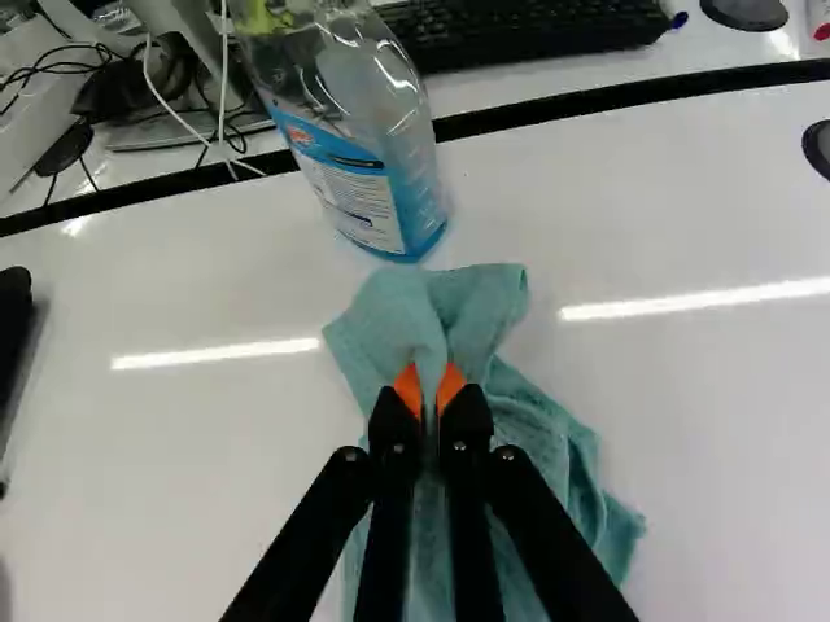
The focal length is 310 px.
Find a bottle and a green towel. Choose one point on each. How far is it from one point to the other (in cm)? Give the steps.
Bottle: pixel (339, 84), depth ~ 14.7 cm
Green towel: pixel (410, 314), depth ~ 16.0 cm
Difference in the image plane ~ 11.5 cm
Depth difference = 16.0 - 14.7 = 1.3 cm
Distance = sqrt(difference in the image plane**2 + depth difference**2) = sqrt(11.5**2 + 1.3**2) = 11.6 cm
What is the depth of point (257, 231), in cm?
29.4
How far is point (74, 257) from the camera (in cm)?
31.4
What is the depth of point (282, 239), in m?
0.286
